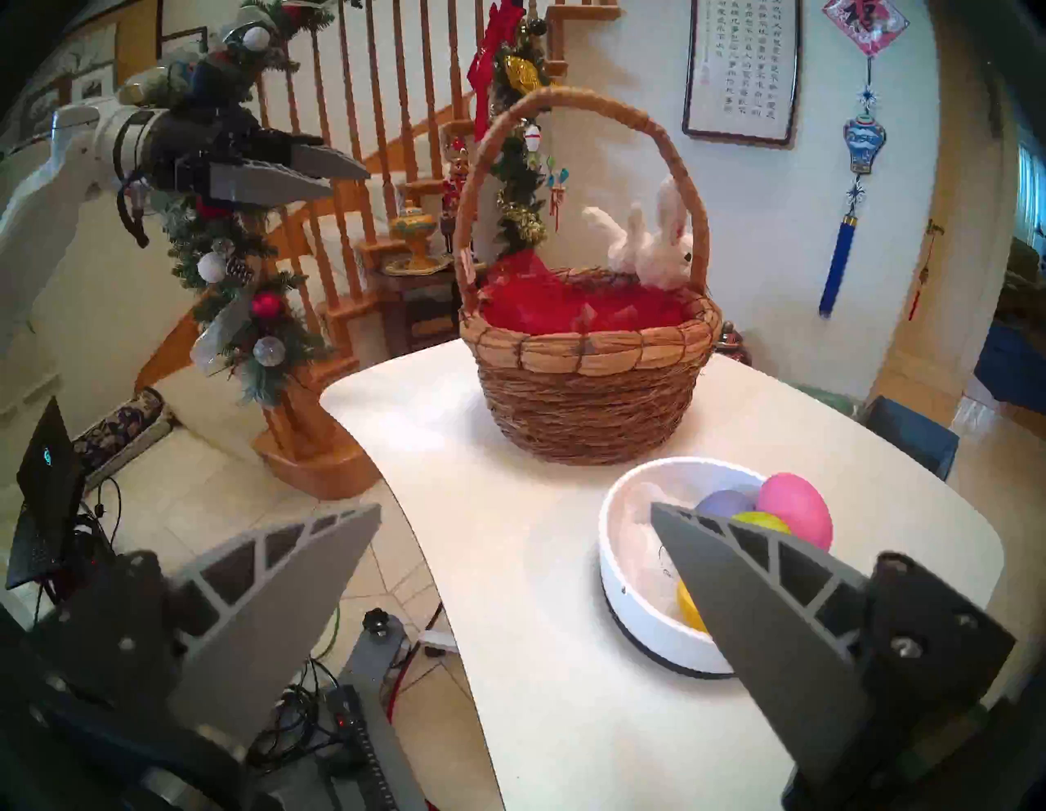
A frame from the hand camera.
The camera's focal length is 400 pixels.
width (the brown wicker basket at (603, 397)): 9.1 inches
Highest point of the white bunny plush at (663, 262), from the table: 8.4 inches
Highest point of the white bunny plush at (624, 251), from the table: 7.3 inches
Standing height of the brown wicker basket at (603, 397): 4.9 inches
